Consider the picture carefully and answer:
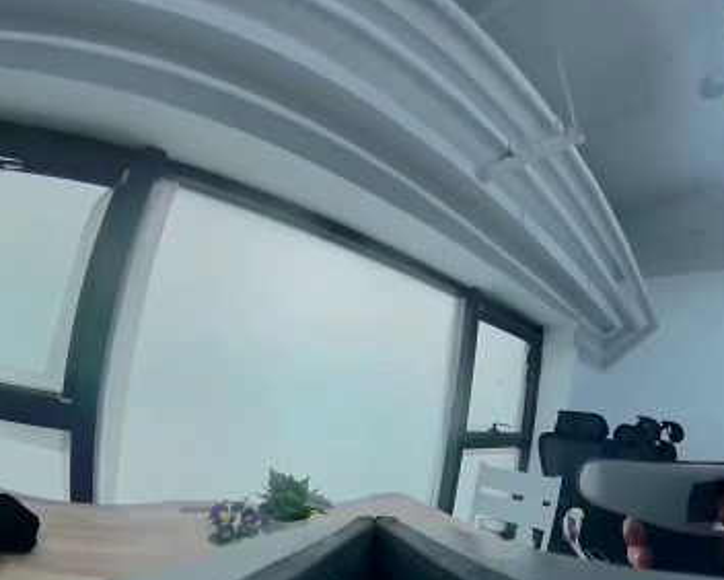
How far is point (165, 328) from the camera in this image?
38.55 inches

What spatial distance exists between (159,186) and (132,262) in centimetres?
29.2

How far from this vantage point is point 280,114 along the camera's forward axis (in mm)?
988

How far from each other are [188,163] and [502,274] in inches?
57.96

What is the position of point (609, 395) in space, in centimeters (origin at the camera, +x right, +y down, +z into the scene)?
(229.0, 85.3, 227.2)

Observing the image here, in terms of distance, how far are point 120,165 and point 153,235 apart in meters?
0.27

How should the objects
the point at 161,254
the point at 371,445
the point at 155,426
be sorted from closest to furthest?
1. the point at 155,426
2. the point at 161,254
3. the point at 371,445

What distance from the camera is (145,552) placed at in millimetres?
360

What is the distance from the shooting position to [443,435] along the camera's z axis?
1547 millimetres

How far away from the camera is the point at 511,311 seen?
1.99m

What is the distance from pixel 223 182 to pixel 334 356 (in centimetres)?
82.6

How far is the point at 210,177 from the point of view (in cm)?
110.7

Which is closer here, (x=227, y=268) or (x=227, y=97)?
(x=227, y=97)

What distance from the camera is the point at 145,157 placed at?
0.96 meters

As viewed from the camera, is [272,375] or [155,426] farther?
[272,375]

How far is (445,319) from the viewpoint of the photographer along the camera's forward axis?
1.73 metres

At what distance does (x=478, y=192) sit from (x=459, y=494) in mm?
1652

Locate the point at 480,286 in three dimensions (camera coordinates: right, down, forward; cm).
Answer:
(67.7, -3.4, 174.3)

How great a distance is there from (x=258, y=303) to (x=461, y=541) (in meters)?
1.19

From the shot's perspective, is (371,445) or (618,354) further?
(618,354)

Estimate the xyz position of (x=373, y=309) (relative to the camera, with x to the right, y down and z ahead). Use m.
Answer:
(0.054, 0.090, 1.469)

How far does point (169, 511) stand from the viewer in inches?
21.30

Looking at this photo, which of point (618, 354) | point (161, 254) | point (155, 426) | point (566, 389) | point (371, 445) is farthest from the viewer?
point (618, 354)
